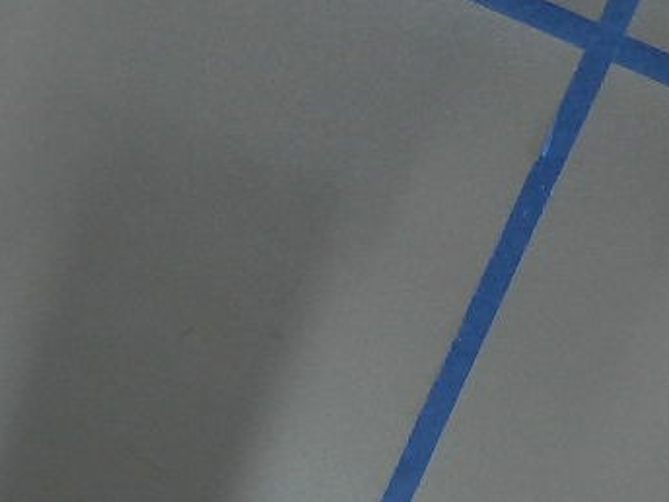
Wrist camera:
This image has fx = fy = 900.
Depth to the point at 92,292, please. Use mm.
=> It's roughly 323 millimeters from the lens.
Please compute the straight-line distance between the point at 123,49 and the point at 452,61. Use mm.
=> About 115 millimeters, straight-line.
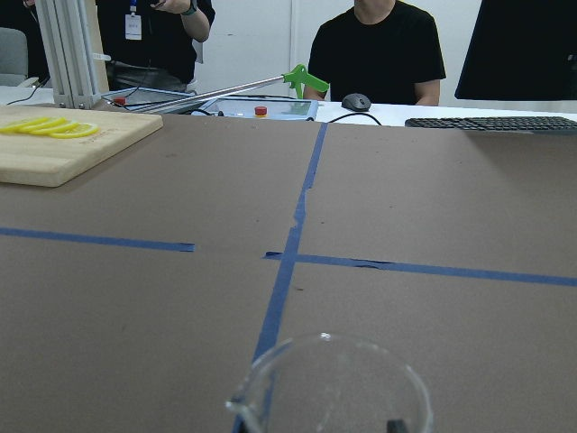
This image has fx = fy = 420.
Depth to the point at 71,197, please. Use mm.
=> It's roughly 388 millimeters from the lens.
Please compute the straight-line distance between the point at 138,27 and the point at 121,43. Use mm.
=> About 93 millimeters, straight-line.
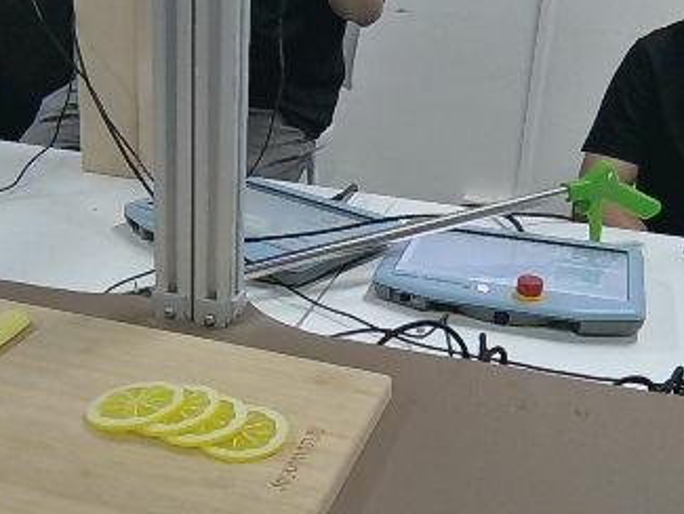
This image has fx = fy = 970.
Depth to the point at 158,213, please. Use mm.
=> It's roughly 728 millimeters from the lens.
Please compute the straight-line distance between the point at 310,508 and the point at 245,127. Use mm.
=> About 300 millimeters, straight-line.
